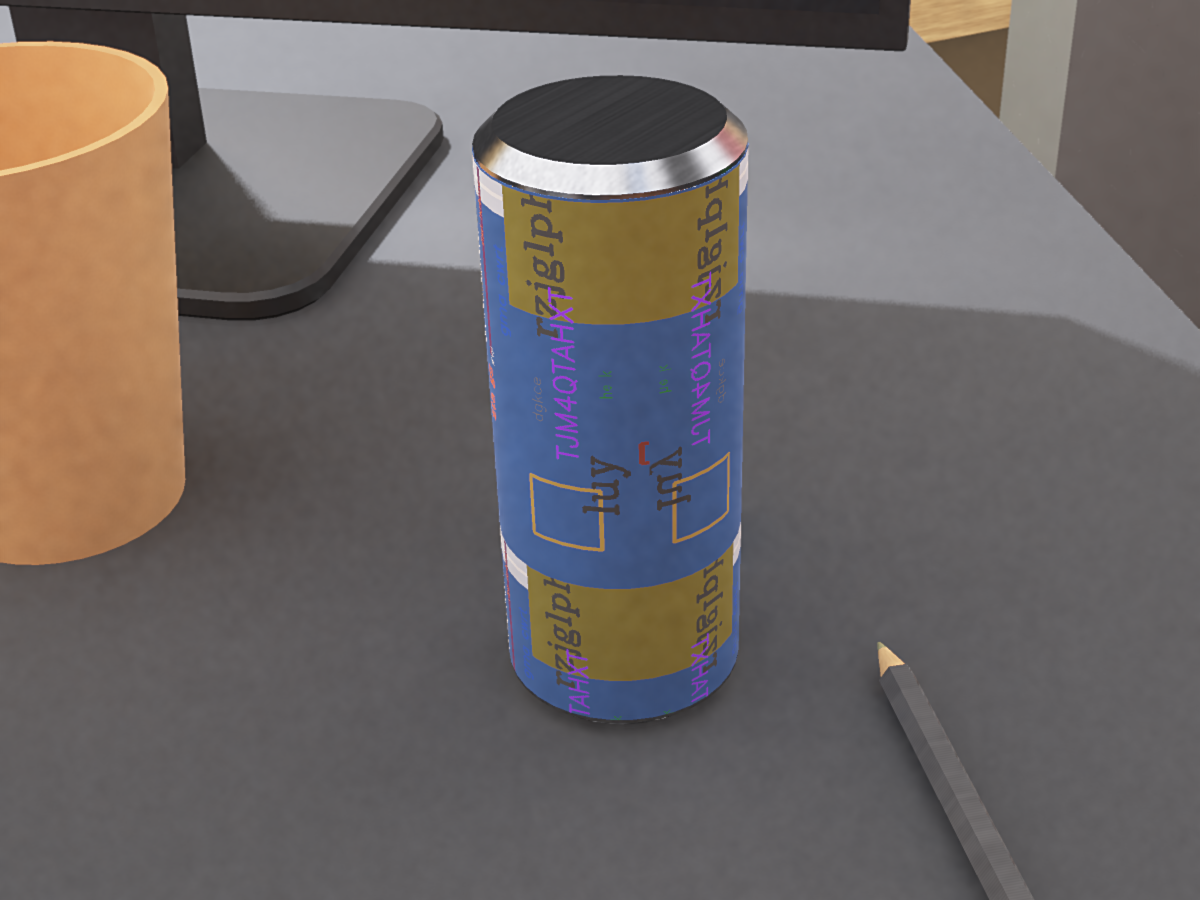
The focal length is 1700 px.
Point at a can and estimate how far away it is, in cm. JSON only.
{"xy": [616, 387], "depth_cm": 32.7}
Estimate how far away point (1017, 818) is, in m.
0.352
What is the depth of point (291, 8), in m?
0.568
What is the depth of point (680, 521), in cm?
34.8
